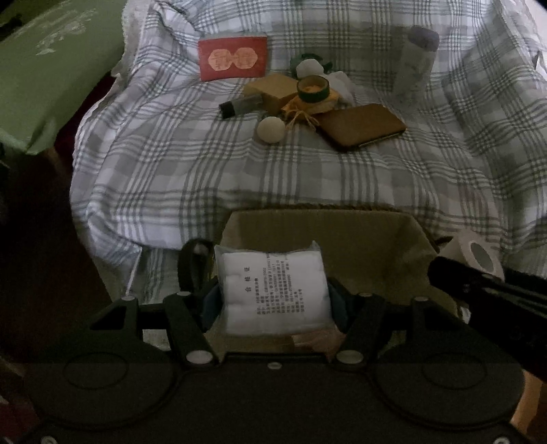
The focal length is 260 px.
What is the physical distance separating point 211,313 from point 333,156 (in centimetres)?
27.2

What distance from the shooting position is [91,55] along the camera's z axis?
28.1 centimetres

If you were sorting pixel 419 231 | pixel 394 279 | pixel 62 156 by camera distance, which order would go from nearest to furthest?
pixel 419 231 < pixel 394 279 < pixel 62 156

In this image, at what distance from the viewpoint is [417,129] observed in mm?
388

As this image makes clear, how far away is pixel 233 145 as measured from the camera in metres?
0.337

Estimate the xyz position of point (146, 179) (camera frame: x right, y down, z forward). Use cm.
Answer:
(-17.2, -5.7, 30.4)

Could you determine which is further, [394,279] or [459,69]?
[459,69]

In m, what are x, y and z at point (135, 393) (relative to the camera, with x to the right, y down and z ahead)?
(-0.032, 0.039, 0.041)

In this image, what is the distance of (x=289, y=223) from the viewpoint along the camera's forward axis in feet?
0.951

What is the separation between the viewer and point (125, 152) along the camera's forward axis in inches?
12.09

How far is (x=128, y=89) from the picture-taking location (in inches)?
14.60

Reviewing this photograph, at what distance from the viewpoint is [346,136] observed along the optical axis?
333 millimetres

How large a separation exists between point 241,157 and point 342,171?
0.423 feet

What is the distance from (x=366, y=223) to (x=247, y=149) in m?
0.180

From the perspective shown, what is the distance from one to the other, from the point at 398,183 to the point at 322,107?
6.14 inches

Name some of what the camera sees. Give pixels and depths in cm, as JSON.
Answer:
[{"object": "ball", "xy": [271, 128], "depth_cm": 32.7}, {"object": "cover", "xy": [240, 177], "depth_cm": 29.6}, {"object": "case", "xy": [363, 127], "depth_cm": 34.7}, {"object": "box", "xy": [325, 226], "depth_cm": 29.2}, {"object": "pouch", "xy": [273, 289], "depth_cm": 12.5}]

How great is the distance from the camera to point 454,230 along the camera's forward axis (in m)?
0.280

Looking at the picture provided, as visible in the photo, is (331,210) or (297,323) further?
(331,210)
